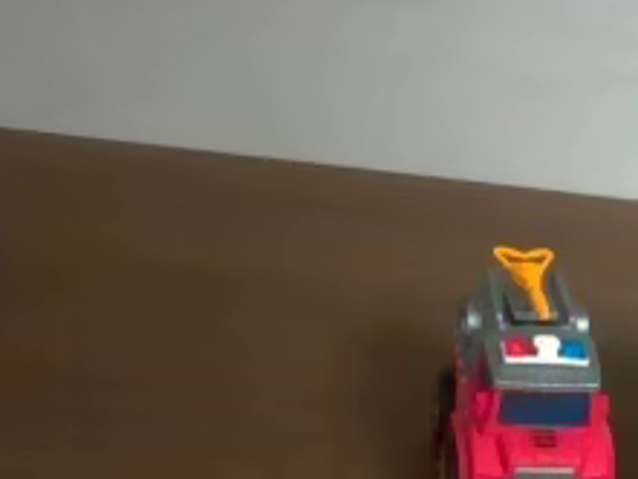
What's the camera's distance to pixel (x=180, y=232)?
551 mm

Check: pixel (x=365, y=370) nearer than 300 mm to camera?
nope

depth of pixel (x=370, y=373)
427 mm

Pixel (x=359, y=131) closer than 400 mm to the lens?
nope

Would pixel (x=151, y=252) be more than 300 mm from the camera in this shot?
yep

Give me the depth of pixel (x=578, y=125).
597 mm

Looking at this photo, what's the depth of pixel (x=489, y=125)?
610 mm

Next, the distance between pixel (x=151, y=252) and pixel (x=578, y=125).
277 mm

